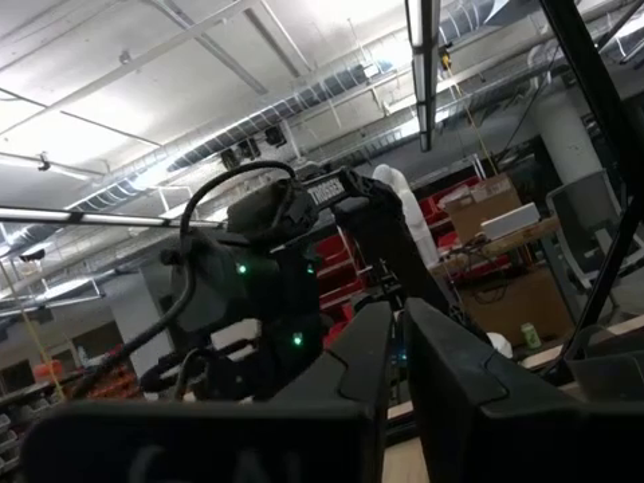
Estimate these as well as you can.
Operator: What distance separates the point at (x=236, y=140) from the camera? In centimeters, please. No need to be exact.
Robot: About 452 centimeters
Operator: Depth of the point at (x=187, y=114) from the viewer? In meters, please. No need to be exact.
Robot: About 4.20 meters
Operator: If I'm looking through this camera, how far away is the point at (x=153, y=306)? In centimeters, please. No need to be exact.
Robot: About 546 centimeters
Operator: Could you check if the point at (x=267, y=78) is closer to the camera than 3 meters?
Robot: No
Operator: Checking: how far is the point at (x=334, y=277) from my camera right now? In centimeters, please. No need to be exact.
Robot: About 434 centimeters
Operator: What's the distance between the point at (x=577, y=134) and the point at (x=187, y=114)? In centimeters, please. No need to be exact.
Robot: About 439 centimeters
